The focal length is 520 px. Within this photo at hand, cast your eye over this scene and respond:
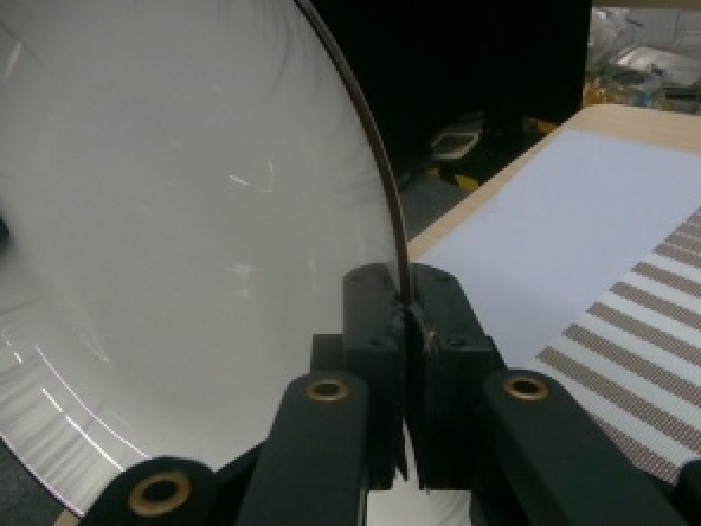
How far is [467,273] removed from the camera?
1.165 feet

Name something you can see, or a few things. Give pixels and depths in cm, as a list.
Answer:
- plate [140,223]: 16.3 cm

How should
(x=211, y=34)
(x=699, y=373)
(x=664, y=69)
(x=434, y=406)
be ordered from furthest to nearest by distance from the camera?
(x=664, y=69), (x=699, y=373), (x=211, y=34), (x=434, y=406)

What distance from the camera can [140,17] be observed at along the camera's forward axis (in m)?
0.127

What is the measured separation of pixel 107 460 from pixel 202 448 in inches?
1.36

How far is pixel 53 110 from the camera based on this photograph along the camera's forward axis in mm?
157

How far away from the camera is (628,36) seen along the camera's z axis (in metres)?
1.952

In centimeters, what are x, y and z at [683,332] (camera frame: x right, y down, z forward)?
(18.0, 3.8, 27.7)

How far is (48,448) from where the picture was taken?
0.173 m

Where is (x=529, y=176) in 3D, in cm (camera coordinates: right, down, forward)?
(14.7, -7.1, 42.4)

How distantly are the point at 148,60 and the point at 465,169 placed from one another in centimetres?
156.4

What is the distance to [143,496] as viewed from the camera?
5.4 centimetres

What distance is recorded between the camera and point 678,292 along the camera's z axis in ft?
0.980

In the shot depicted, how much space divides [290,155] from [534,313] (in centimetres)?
23.9

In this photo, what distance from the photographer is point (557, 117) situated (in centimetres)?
147.2

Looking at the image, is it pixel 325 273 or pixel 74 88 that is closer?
pixel 325 273

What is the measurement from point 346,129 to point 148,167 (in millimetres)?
79
